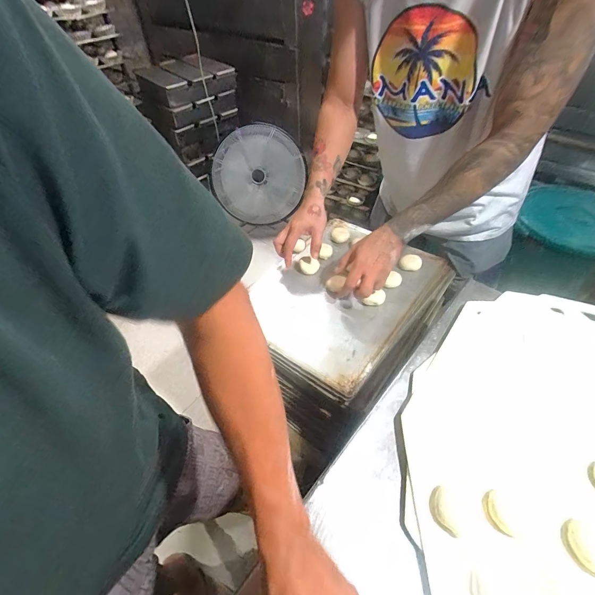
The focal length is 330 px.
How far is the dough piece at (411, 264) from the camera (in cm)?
78.6
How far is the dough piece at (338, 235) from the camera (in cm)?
87.7
